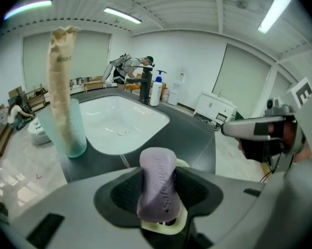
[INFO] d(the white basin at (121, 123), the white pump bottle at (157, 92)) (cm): 25.7
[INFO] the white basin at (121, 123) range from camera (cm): 44.8
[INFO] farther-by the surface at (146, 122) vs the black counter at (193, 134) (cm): 13.4
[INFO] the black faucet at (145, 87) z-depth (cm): 39.8
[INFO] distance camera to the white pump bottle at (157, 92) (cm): 36.2
